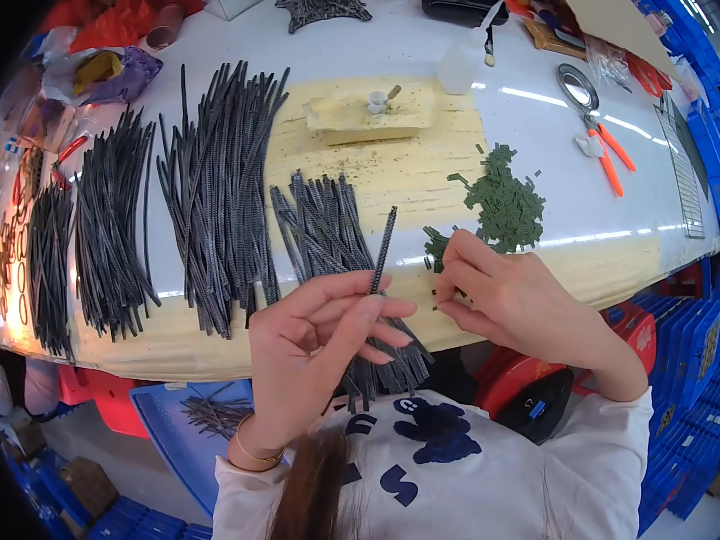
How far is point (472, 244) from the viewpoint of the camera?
18.7 centimetres

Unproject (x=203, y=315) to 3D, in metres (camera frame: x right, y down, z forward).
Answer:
(-0.139, 0.040, 0.215)

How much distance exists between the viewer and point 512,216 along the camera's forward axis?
0.220m

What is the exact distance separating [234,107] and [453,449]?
379 millimetres

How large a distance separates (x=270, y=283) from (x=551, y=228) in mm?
270

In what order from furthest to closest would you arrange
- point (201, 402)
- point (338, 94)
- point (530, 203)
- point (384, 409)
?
1. point (201, 402)
2. point (384, 409)
3. point (530, 203)
4. point (338, 94)

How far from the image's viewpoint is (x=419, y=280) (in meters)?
0.224

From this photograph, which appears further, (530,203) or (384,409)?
(384,409)

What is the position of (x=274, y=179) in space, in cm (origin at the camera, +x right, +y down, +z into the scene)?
(-7.3, -7.6, 21.9)

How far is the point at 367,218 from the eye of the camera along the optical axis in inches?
8.76

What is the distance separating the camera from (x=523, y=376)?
55.6cm

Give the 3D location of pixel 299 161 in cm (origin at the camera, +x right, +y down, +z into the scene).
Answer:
(-5.3, -9.2, 22.0)

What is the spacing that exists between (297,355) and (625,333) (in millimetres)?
1045

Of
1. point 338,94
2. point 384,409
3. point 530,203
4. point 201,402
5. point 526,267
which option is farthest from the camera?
point 201,402

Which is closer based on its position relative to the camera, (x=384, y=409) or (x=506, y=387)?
(x=384, y=409)

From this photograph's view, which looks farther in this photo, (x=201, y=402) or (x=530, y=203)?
(x=201, y=402)

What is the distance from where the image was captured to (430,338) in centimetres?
22.5

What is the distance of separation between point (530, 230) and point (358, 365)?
7.82 inches

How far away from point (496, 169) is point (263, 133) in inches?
8.41

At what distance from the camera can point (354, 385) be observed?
0.217m

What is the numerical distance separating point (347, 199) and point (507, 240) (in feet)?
0.477

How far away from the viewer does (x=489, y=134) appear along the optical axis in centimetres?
22.6

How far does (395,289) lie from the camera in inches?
8.78
